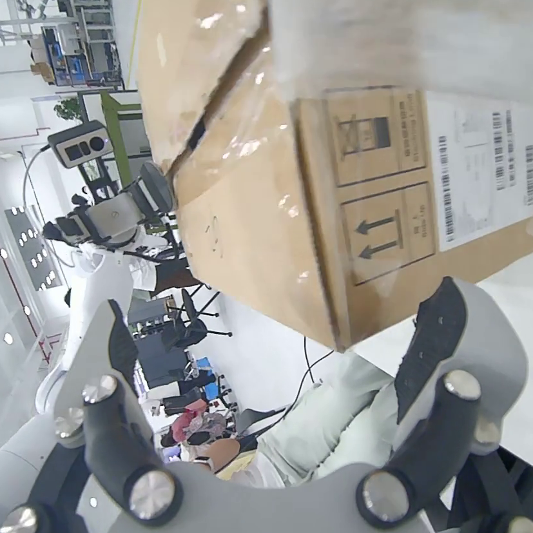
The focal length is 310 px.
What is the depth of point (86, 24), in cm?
417.2
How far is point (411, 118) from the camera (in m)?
0.12
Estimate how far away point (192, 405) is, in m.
3.96
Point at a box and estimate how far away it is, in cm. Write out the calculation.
Position in the image: (325, 214)
Opposite edges: (326, 344), (387, 86)
Span in the image = √((387 - 326)² + (344 - 86)²) = 265 px
Actual span ≈ 10.2 cm
Depth = focal length · actual span / span in the image = 310 · 10.2 / 265 = 11.9 cm
